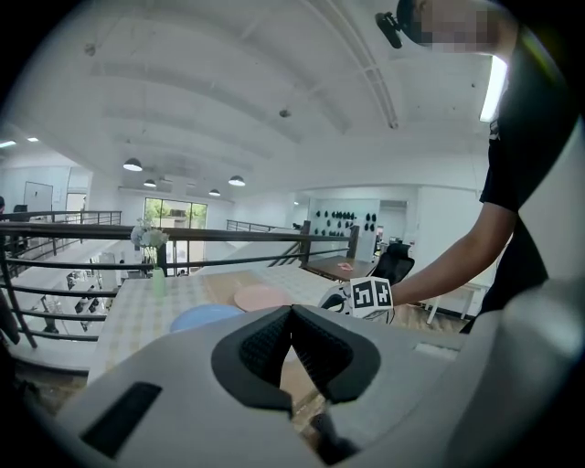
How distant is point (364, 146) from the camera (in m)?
2.581

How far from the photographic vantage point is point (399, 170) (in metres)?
2.189

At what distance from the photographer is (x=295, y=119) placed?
256.0 centimetres

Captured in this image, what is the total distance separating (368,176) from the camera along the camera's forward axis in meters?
2.632

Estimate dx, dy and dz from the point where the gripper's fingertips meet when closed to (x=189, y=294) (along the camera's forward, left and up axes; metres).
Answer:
(0.414, 0.475, -0.218)

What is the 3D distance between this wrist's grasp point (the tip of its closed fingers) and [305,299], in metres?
0.621

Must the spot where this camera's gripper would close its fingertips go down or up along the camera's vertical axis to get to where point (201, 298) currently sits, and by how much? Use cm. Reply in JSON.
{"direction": "down", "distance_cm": 22.7}

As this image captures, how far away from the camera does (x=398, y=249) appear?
138.7 cm

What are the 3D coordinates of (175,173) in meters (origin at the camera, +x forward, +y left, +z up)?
(3.784, 4.099, 2.206)

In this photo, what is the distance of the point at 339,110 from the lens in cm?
210.2

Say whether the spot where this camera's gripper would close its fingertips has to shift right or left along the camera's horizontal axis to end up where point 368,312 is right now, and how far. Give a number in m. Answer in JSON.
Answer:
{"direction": "right", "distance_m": 0.144}

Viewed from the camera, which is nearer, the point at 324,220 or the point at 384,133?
the point at 384,133

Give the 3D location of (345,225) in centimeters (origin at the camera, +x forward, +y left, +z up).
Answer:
(457.1, -187.4, 35.7)

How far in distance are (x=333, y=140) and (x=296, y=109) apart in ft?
3.966

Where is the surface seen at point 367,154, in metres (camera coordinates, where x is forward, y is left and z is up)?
(2.562, -1.680, 1.800)

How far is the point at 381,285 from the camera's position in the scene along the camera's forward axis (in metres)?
0.251

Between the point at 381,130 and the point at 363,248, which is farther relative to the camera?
the point at 363,248

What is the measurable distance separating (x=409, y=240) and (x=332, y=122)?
3.529 m

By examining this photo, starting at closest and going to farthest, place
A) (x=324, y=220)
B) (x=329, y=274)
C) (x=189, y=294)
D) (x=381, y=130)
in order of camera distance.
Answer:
(x=189, y=294) < (x=329, y=274) < (x=381, y=130) < (x=324, y=220)

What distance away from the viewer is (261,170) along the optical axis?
4532 millimetres

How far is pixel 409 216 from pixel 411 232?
45.5 centimetres

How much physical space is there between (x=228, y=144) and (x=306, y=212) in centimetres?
350.5

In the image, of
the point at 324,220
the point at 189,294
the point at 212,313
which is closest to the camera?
the point at 212,313

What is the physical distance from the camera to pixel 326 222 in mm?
5066

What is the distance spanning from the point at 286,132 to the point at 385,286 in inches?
153.33

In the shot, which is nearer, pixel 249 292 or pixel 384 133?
pixel 249 292

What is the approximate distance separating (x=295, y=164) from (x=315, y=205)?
197.4 cm
